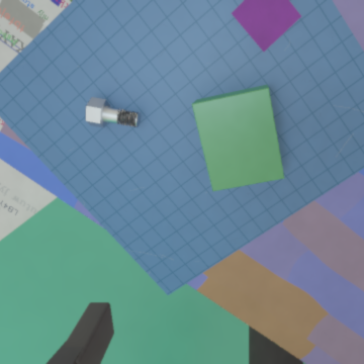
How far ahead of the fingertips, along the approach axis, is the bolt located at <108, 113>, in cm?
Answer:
26.0
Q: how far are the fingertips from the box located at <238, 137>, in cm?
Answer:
24.1
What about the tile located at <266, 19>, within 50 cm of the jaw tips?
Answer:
Yes.
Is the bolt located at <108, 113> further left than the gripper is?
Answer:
Yes.
